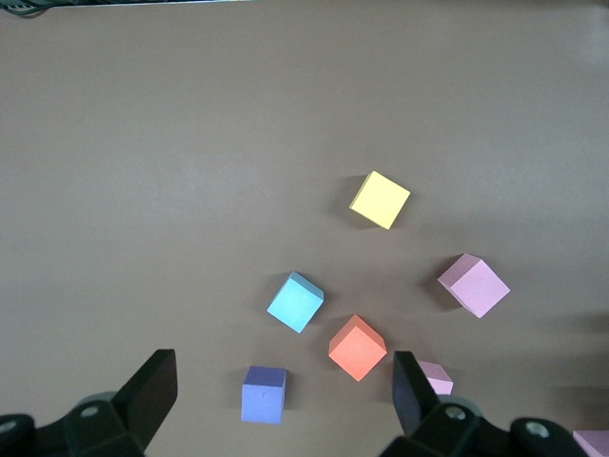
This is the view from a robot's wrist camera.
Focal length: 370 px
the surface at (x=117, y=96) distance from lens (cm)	57.9
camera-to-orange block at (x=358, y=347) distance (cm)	53.7
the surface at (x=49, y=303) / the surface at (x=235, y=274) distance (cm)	32.1
